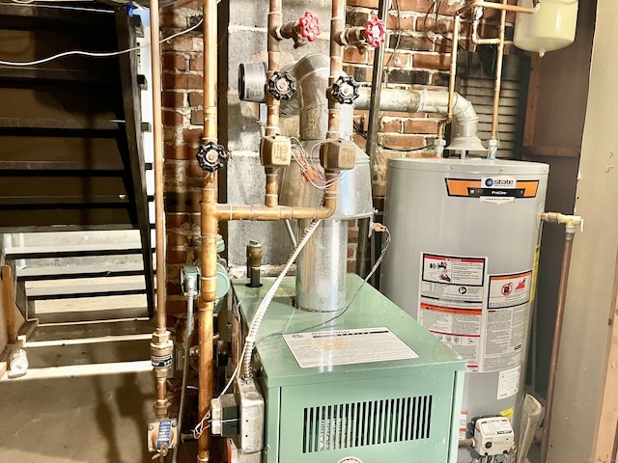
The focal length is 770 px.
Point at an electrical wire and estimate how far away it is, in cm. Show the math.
Pixel: (352, 297)
Opposite edges: (256, 344), (391, 239)
Size in the image = sqrt((391 - 256)^2 + (344 - 239)^2) = 171 px
True size: about 59.7 cm
Distance from the camera = focal length * true size / size in the image = 770 * 59.7 / 171 = 268.8 cm
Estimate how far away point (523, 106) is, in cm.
357.2
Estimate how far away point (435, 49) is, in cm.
332.8
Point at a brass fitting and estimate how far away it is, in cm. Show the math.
Pixel: (563, 220)
Opposite edges: (541, 215), (582, 224)
Size in the image = sqrt((582 - 541)^2 + (224 - 215)^2) = 42 px
True size: about 15.7 cm
Distance from the camera = focal length * true size / size in the image = 770 * 15.7 / 42 = 287.8 cm
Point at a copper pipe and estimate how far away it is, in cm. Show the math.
Pixel: (453, 69)
Opposite edges: (440, 138), (458, 14)
Size in the image = sqrt((458 - 440)^2 + (138 - 14)^2) = 125 px
True size: about 50.7 cm
Distance from the camera = focal length * true size / size in the image = 770 * 50.7 / 125 = 312.3 cm
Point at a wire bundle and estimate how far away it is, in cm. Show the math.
Pixel: (313, 166)
Opposite edges: (292, 138), (330, 186)
Size in the image = sqrt((330 - 292)^2 + (186 - 138)^2) = 61 px
True size: about 19.0 cm
Distance from the camera = focal length * true size / size in the image = 770 * 19.0 / 61 = 239.8 cm
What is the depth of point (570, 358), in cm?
306.0
